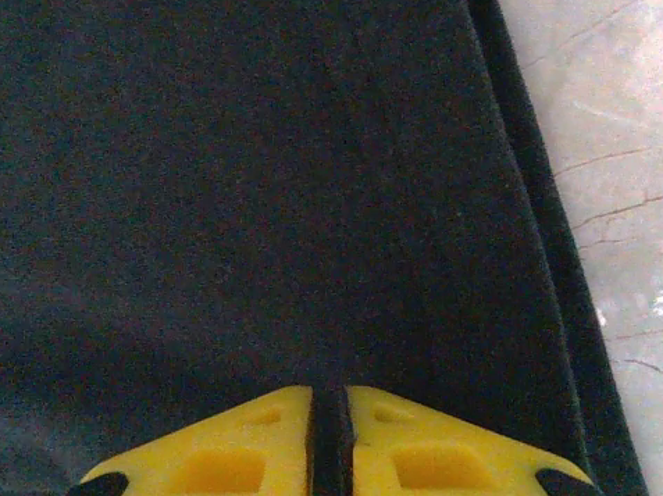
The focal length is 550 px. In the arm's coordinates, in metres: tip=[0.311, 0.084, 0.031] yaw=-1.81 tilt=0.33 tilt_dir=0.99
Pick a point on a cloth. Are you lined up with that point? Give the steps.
Cloth: at (211, 150)
Going straight down, the gripper lands at: (345, 375)
Offset right in the image ≈ -0.025 m
Offset up in the image ≈ 0.041 m
Image right, in the arm's axes = (cos(yaw), sin(yaw)) = (cos(-1.81), sin(-1.81)) = (-0.237, -0.972)
Image up, in the arm's axes = (-sin(yaw), cos(yaw)) = (0.972, -0.237)
Move = offset right * image right + offset up * image up = -0.025 * (-0.237, -0.972) + 0.041 * (0.972, -0.237) = (0.046, 0.015) m
Target = tip + move = (0.311, 0.084) + (0.046, 0.015) = (0.357, 0.099) m
Length of the move = sqrt(0.046^2 + 0.015^2) = 0.048 m
Lined up (within 0.02 m)? 0.048 >= 0.02, so no
